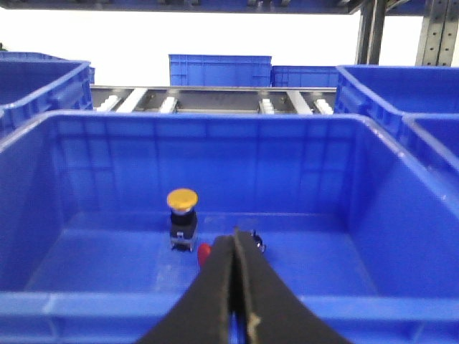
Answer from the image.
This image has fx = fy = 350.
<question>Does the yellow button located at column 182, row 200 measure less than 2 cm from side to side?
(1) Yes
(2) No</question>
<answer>(2)</answer>
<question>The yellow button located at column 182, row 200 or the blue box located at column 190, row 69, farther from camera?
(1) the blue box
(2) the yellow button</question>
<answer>(1)</answer>
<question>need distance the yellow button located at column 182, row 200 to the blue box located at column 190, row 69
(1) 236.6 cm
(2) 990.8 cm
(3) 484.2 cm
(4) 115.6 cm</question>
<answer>(4)</answer>
